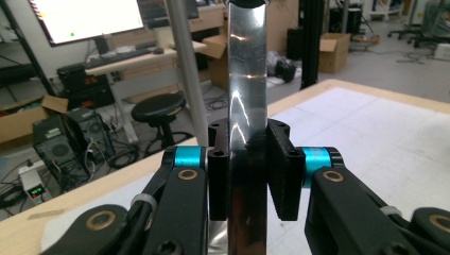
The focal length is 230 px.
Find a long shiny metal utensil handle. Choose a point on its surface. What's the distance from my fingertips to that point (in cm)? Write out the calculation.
Where the fingertips would meet: pixel (246, 140), depth ~ 11.2 cm
Long shiny metal utensil handle: pixel (247, 114), depth ~ 9.5 cm
Ahead = object depth - fingertip depth = 9.5 - 11.2 = -1.7 cm
Right of the fingertips ~ -0.1 cm
Down from the fingertips ~ -1.2 cm
Total distance = sqrt(ahead**2 + right**2 + down**2) = sqrt((-1.7)**2 + (-0.1)**2 + (-1.2)**2) = 2.1 cm
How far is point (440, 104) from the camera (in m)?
0.58
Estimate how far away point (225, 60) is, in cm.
225.1
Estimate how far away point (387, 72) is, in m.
2.43
